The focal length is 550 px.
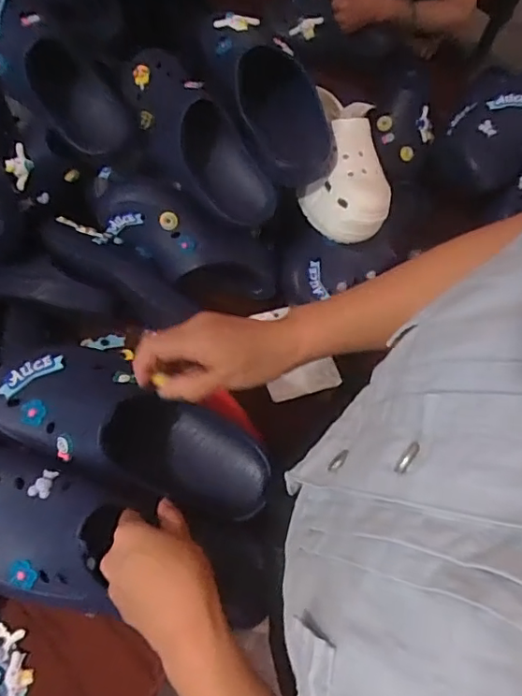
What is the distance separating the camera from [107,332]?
84.5cm

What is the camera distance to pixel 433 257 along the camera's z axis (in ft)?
1.474

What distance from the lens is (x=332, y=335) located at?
44.9 centimetres

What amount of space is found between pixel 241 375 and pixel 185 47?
0.596m

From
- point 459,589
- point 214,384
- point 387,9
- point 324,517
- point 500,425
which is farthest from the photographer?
point 387,9

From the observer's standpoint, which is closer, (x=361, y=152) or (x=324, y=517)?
(x=324, y=517)

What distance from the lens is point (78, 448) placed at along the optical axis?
0.493 m

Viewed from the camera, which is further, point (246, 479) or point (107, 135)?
point (107, 135)

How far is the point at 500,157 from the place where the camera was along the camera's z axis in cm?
86.6

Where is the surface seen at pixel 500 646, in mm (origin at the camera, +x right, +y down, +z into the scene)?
(70, 88, 166)

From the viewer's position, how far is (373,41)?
3.530ft

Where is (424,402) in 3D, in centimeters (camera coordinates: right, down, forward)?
(7.1, 2.3, 24.1)

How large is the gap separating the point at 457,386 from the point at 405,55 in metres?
1.138

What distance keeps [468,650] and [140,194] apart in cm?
69.3

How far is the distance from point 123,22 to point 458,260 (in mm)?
641

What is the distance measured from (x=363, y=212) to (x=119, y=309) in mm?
381

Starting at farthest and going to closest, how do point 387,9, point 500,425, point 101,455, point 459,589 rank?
point 387,9 > point 101,455 > point 500,425 > point 459,589

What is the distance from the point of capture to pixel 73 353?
54.4cm

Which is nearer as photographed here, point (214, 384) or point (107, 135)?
point (214, 384)

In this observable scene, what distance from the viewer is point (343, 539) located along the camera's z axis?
251mm

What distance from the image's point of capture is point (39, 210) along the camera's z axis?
0.799 m

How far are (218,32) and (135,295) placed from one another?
1.290ft

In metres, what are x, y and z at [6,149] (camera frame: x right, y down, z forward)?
(-0.356, -0.278, 0.750)
